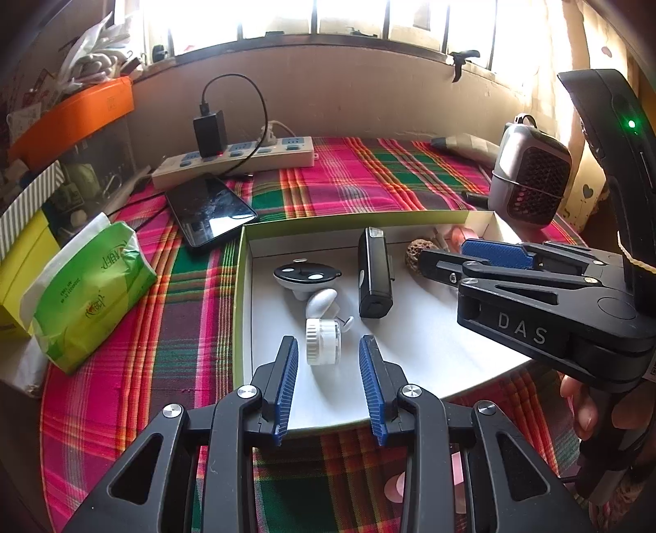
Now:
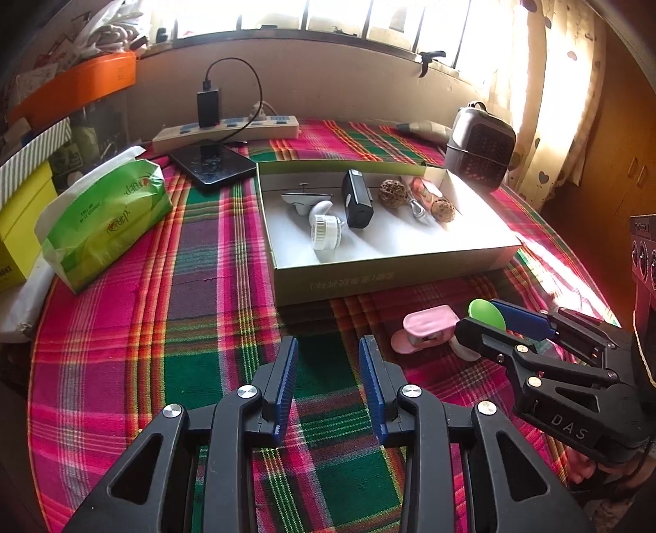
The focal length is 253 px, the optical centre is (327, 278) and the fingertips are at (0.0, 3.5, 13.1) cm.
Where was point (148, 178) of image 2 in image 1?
[123, 250]
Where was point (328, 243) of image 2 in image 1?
[325, 360]
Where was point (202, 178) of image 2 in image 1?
[190, 236]
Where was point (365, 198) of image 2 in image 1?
[383, 278]
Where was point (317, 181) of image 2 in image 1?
[325, 242]
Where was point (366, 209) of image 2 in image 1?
[383, 300]
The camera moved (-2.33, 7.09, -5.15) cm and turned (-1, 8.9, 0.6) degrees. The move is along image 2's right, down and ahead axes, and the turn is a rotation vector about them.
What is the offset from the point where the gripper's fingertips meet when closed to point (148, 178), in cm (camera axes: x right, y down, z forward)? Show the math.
Match in image 1: (123, 250)
Lens distortion: too large to triangulate
Estimated depth ≈ 18.1 cm
Right of the camera ≈ -17.0 cm
Down from the camera ≈ -9.5 cm
Offset = (right, down, depth) - fingertips = (-17.0, -9.5, 18.1) - (0.0, 3.5, 13.1) = (-17.0, -13.0, 5.0) cm
Between the fingers? no
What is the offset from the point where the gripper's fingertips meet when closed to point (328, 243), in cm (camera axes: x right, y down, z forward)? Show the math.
Match in image 1: (325, 360)
Lens distortion: small
Corrected for the turn = (325, 360) rotated by (1, -8.9, -0.6) degrees = (286, 356)
Disparity in y = 356 - 243 = 113 px
Pixels from centre = 356 - 278 = 78 px
Depth = (focal length × move down - pixels from centre × move ahead) / disparity = (253 × 7.09 - 78 × (-5.15)) / 113 = (1793.77 - (-401.7)) / 113 = 2195.47 / 113 = 19.4 cm
Right of the camera = (x - centre x) × depth / focal length = (328 - 327) × 19.4 / 253 = 0.1 cm
Down from the camera = (y - centre y) × depth / focal length = (243 - 278) × 19.4 / 253 = -2.7 cm
Offset = (right, down, depth) - fingertips = (0.1, -2.7, 19.4) - (0.0, 3.5, 13.1) = (0.1, -6.2, 6.3) cm
Between the fingers? no
